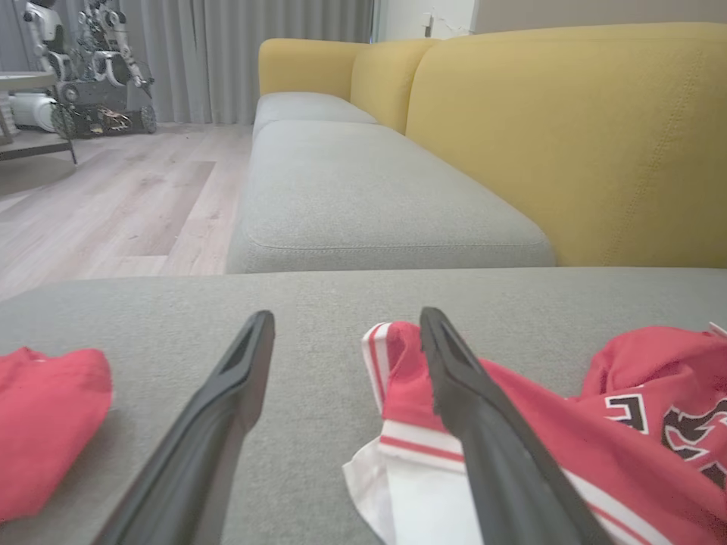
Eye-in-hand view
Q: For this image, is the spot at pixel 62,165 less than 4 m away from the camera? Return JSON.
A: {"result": true}
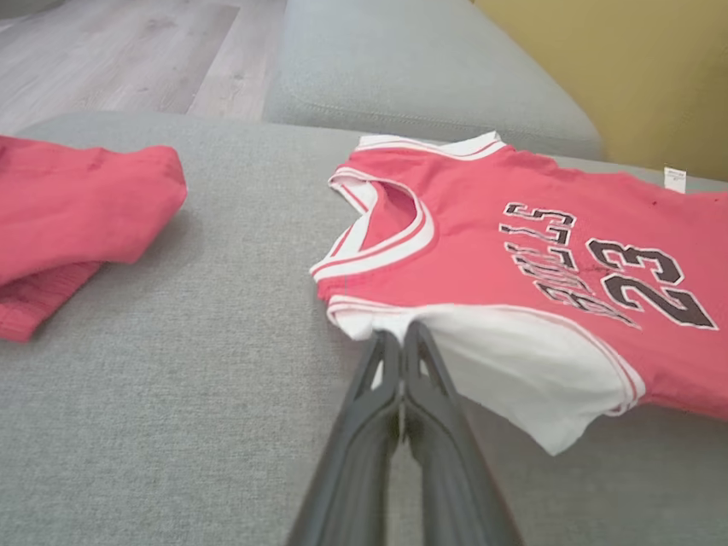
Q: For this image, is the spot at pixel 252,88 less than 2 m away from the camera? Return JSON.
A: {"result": true}
